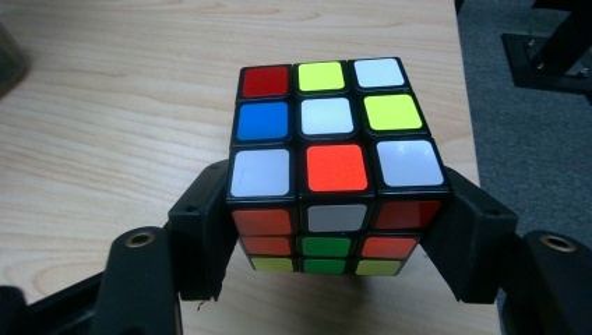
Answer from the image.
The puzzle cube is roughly 2.1 inches across.
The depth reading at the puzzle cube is 2.9 inches.
